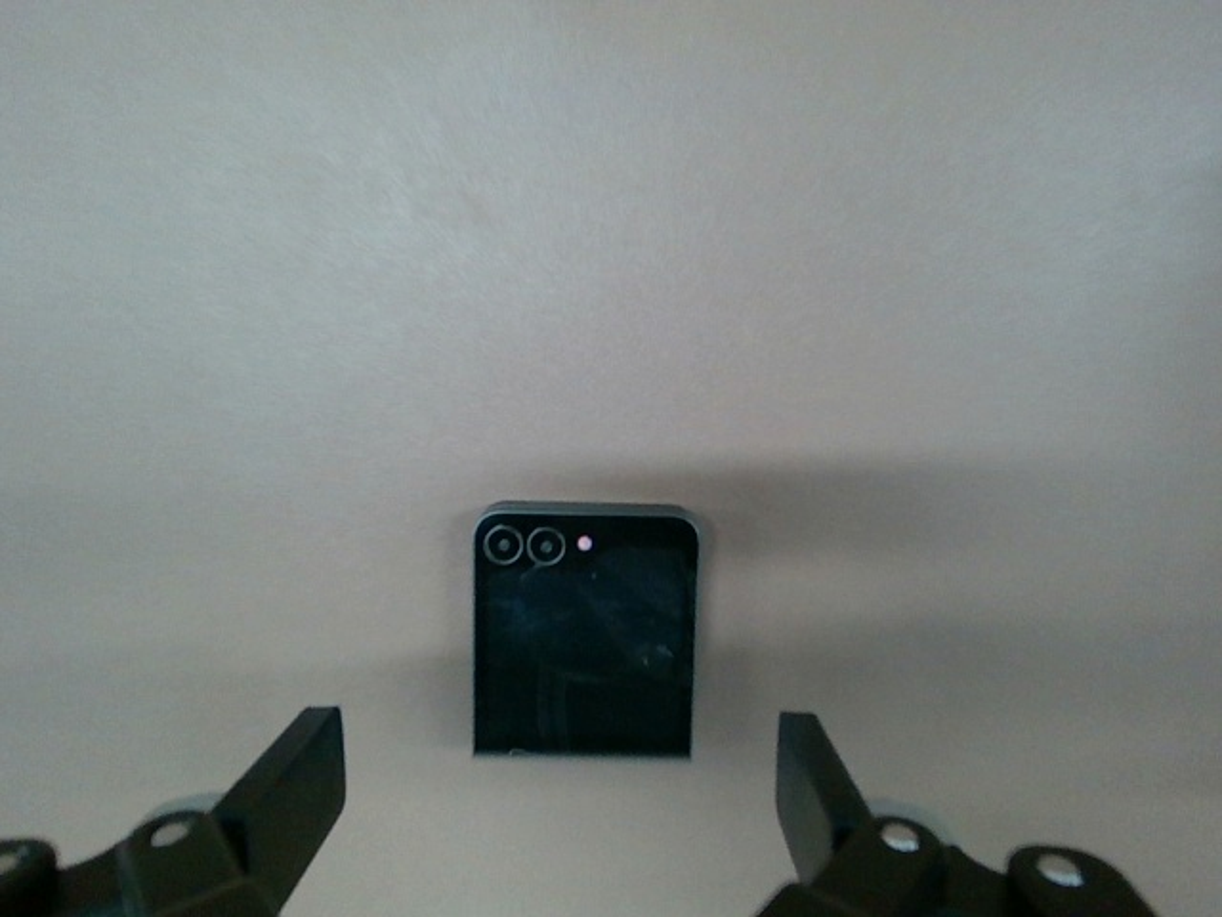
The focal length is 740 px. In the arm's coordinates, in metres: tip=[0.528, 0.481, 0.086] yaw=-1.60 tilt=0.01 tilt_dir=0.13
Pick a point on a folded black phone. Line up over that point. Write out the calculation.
Folded black phone: pixel (583, 631)
Spot straight below the gripper: (581, 619)
Offset right in the picture ≈ 0.000 m
Offset up in the picture ≈ -0.004 m
Picture right, in the arm's axes = (cos(yaw), sin(yaw)) = (cos(-1.60), sin(-1.60)) = (-0.029, -1.000)
Picture up, in the arm's axes = (-sin(yaw), cos(yaw)) = (1.000, -0.029)
Move = offset right * picture right + offset up * picture up = 0.000 * (-0.029, -1.000) + (-0.004) * (1.000, -0.029) = (-0.004, 0.000) m
New position = tip + move = (0.528, 0.481) + (-0.004, 0.000) = (0.524, 0.481) m
Distance to move = sqrt((-0.004)^2 + 0.000^2) = 0.004 m
Lined up already (within 0.02 m)? 0.004 < 0.02, so yes
